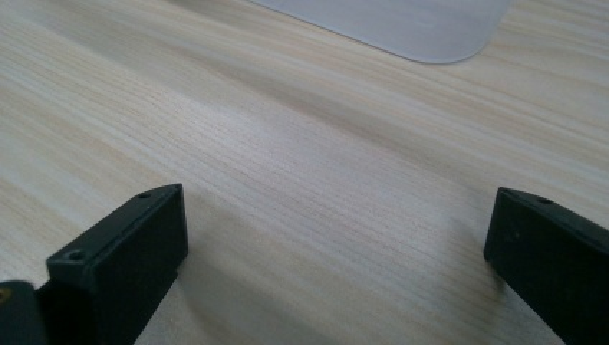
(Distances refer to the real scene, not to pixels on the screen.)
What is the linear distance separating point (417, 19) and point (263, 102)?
86 millimetres

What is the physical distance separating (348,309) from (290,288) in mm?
18

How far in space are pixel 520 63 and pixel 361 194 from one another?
3.82 inches

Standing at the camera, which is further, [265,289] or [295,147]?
[295,147]

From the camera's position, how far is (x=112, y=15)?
0.485ft

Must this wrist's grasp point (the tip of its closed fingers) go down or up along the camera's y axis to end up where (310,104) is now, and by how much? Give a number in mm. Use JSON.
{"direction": "up", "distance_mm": 33}

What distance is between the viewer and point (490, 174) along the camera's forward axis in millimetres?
110

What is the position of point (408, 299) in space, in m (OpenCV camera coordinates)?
(0.030, 0.037, 0.090)

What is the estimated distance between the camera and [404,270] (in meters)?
0.094

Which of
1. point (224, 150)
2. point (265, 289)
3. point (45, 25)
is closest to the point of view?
point (265, 289)

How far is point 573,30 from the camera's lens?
144 millimetres

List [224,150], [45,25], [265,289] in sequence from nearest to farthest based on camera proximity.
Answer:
[265,289] < [224,150] < [45,25]

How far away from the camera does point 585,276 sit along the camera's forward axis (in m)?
0.058

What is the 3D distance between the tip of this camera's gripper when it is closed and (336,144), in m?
0.017

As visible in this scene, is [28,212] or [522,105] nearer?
[28,212]

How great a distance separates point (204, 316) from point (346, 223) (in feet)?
0.165

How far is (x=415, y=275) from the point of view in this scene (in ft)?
0.307

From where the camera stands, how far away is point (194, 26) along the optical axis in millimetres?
144

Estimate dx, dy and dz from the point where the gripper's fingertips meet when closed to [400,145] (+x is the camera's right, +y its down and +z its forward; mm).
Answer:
(26, -16, 3)

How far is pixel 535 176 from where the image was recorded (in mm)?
110

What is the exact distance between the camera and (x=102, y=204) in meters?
0.103

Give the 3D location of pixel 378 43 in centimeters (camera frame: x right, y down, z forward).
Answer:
(3.3, -5.7, 13.9)

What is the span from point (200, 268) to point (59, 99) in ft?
0.305

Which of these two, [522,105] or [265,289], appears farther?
[522,105]

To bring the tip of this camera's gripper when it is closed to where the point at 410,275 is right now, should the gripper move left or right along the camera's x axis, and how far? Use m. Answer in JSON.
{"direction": "right", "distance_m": 0.023}

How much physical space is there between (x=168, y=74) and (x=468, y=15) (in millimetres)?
141

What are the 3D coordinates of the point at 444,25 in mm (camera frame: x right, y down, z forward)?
(66, -69, 145)
